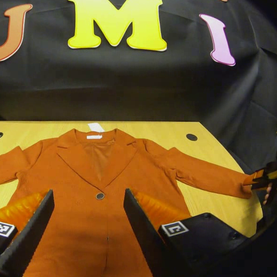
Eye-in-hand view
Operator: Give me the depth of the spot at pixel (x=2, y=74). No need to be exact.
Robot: Roughly 36 cm.
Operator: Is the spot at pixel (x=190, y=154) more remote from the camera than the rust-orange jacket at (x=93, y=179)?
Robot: Yes.
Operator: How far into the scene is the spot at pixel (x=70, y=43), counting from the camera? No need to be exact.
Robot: 38 cm, roughly.
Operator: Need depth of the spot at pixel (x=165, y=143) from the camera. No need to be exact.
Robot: About 58 cm.
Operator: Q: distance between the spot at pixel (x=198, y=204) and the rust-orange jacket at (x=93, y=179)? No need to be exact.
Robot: Around 29 cm, point to point.
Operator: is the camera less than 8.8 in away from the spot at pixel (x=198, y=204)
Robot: No.
